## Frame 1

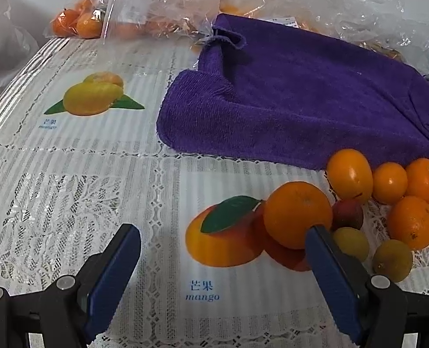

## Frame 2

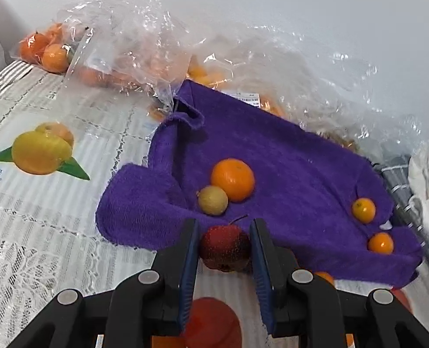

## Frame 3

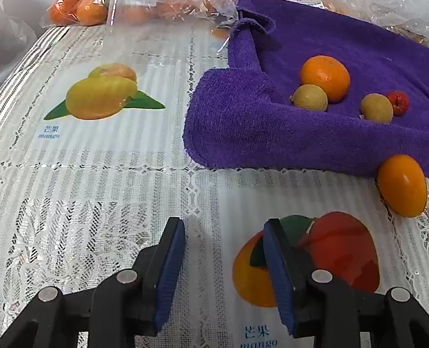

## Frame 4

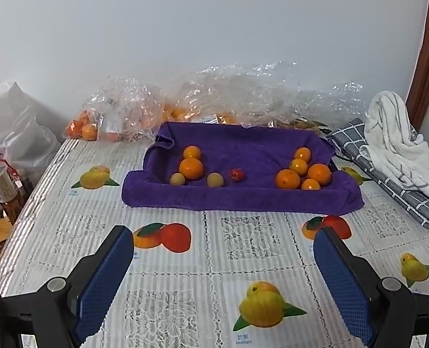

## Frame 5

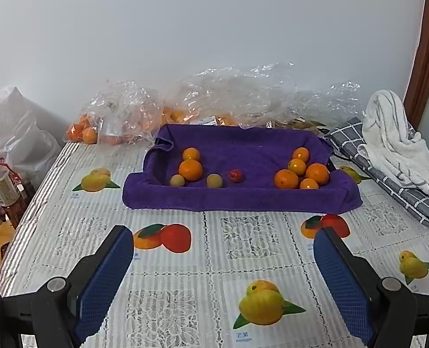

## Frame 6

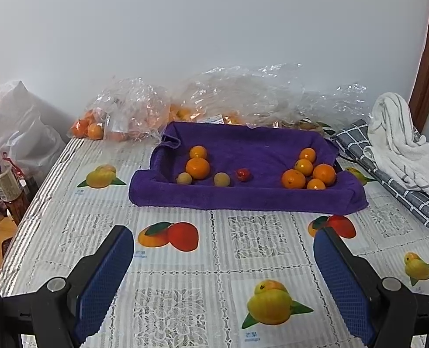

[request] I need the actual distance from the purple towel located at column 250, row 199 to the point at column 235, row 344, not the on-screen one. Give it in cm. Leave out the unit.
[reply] 21.4
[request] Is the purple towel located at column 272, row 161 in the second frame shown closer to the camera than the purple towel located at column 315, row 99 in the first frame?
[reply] no
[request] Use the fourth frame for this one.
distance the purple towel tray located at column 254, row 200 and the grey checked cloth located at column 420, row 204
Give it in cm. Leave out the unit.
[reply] 31.6
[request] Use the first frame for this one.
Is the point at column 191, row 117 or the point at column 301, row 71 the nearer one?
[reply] point at column 191, row 117
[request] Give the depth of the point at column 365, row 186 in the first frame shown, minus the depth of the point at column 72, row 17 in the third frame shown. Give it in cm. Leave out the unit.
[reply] -8.0
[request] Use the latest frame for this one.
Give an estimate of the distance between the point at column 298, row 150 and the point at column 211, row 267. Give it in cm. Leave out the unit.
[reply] 32.7
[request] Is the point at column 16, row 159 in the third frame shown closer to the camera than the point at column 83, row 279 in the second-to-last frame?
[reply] no
